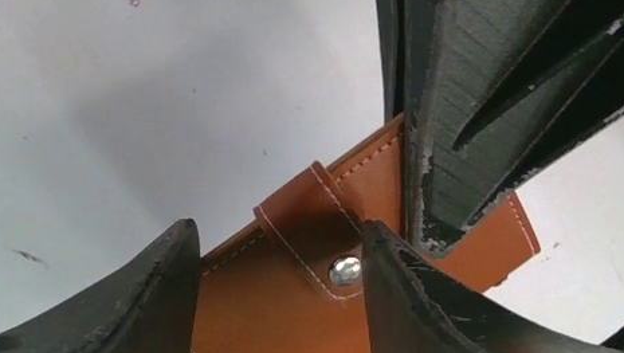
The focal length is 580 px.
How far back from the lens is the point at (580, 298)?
It's 11.8 inches away.
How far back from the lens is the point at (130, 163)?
It's 9.5 inches away.
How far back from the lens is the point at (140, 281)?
It's 4.0 inches away.
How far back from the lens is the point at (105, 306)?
It's 3.5 inches away.
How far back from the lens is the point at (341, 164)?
It's 5.7 inches away.
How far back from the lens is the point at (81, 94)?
It's 9.4 inches away.
